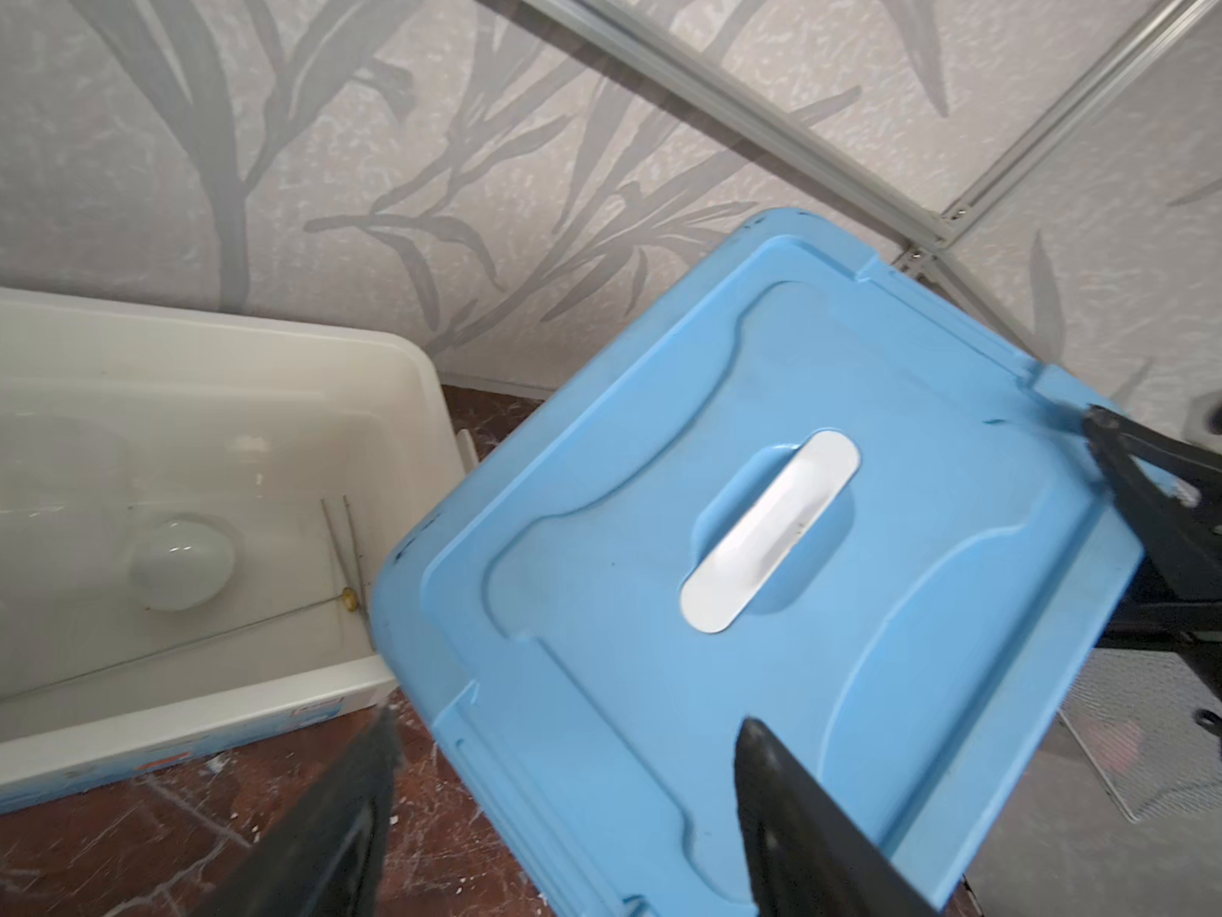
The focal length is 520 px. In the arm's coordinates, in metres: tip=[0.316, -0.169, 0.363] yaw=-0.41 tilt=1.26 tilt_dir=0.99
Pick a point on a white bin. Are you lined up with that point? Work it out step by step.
White bin: pixel (151, 349)
Where the gripper would land, going straight down: (290, 911)
Error right in the picture ≈ -0.178 m
Error up in the picture ≈ 0.237 m
Picture right, in the arm's axes = (cos(yaw), sin(yaw)) = (cos(-0.41), sin(-0.41)) = (0.917, -0.399)
Picture up, in the arm's axes = (-sin(yaw), cos(yaw)) = (0.399, 0.917)
Move = error right · picture right + error up · picture up = -0.178 · (0.917, -0.399) + 0.237 · (0.399, 0.917) = (-0.069, 0.288) m
New position = tip + move = (0.316, -0.169) + (-0.069, 0.288) = (0.247, 0.119) m
Distance to move = √((-0.069)² + 0.288²) = 0.296 m
Lined up (within 0.02 m)? 0.296 ≥ 0.02, so no
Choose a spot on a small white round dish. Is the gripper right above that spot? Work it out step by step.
Small white round dish: pixel (182, 563)
Where the gripper would land, going straight down: (290, 911)
Error right in the picture ≈ -0.141 m
Error up in the picture ≈ 0.189 m
Picture right, in the arm's axes = (cos(yaw), sin(yaw)) = (cos(-0.41), sin(-0.41)) = (0.917, -0.399)
Picture up, in the arm's axes = (-sin(yaw), cos(yaw)) = (0.399, 0.917)
Move = error right · picture right + error up · picture up = -0.141 · (0.917, -0.399) + 0.189 · (0.399, 0.917) = (-0.054, 0.230) m
New position = tip + move = (0.316, -0.169) + (-0.054, 0.230) = (0.262, 0.061) m
Distance to move = √((-0.054)² + 0.230²) = 0.236 m
Lined up (within 0.02 m)? 0.236 ≥ 0.02, so no
